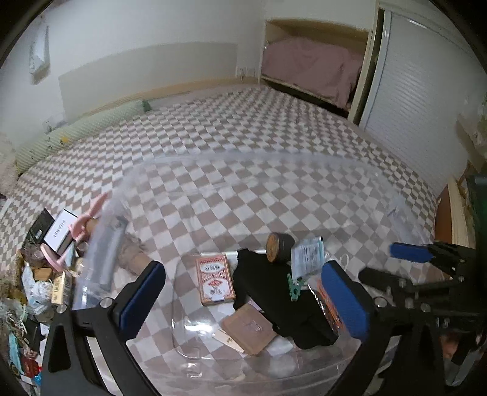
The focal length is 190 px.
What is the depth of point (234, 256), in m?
0.355
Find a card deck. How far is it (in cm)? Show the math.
Position in the image: (215, 279)
Edge pixels: (198, 281), (231, 276)
Apparent span = sqrt((231 - 198)^2 + (281 - 276)^2) = 33 px
True span ≈ 5.8 cm
Distance = focal length * true span / apparent span = 190 * 5.8 / 33 = 33.4 cm
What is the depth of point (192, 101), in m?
0.936
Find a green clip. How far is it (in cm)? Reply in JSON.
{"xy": [294, 288], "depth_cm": 27.3}
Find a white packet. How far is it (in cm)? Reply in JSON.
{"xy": [306, 256], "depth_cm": 31.7}
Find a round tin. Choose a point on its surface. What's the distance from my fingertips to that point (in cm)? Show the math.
Where the fingertips would meet: pixel (241, 257), depth ≈ 13.1 cm
Round tin: pixel (278, 247), depth ≈ 30.3 cm
Ahead = object depth - fingertip depth = 30.3 - 13.1 = 17.2 cm
Right of the fingertips ≈ 6.2 cm
Down from the fingertips ≈ 2.8 cm
Distance = sqrt(ahead^2 + right^2 + down^2) = sqrt(17.2^2 + 6.2^2 + 2.8^2) = 18.5 cm
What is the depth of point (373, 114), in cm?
73.3
